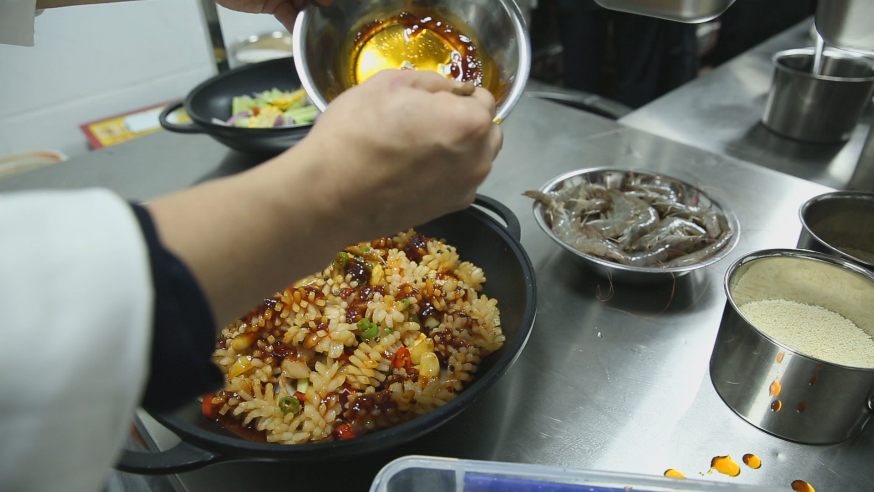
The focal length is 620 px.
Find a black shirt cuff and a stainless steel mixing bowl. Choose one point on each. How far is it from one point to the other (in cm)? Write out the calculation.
Black shirt cuff: at (177, 329), depth: about 31.7 cm
Stainless steel mixing bowl: at (616, 267), depth: about 62.4 cm
Difference across the image: about 31.2 cm
Depth difference = 62.4 - 31.7 = 30.7 cm
Distance = sqrt(difference across the image^2 + depth difference^2) = sqrt(31.2^2 + 30.7^2) = 43.8 cm
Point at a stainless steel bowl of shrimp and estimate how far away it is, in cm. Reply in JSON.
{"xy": [634, 223], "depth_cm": 70.5}
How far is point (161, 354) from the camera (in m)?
0.32
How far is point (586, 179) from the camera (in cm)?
76.9
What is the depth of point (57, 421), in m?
0.29
